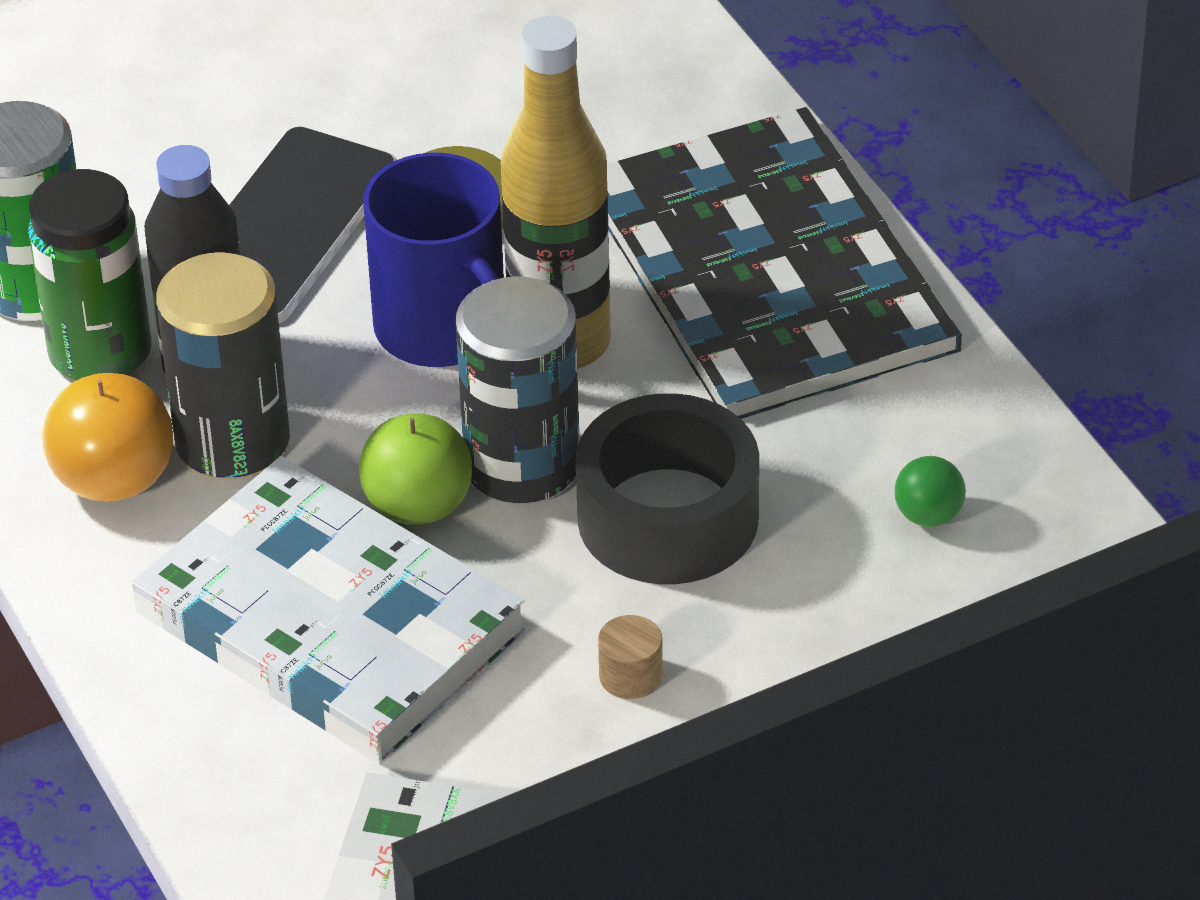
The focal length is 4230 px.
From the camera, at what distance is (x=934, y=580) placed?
7.687 ft

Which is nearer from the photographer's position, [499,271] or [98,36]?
[499,271]

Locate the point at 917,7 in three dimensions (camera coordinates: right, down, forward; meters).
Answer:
(0.282, -0.393, 3.757)

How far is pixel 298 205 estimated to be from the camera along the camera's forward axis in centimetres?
255.7

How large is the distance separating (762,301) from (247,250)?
312 millimetres

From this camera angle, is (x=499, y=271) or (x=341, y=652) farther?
(x=499, y=271)

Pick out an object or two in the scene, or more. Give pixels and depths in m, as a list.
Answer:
- ball (930,491): 2.343 m
- book (772,264): 2.502 m

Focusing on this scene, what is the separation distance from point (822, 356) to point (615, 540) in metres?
0.196

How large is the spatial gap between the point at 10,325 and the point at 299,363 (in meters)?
0.176

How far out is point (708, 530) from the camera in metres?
2.321

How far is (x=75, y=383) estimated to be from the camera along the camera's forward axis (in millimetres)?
2376

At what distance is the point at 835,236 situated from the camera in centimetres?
251.8

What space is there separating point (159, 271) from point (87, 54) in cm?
31.8

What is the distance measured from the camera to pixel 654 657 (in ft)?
7.449

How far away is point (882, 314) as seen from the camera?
97.27 inches

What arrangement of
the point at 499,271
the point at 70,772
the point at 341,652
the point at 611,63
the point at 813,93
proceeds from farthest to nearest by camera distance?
the point at 813,93 → the point at 70,772 → the point at 611,63 → the point at 499,271 → the point at 341,652

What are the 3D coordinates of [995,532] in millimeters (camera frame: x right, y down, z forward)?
(221, 46, 2368)

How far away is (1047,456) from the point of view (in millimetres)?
2408
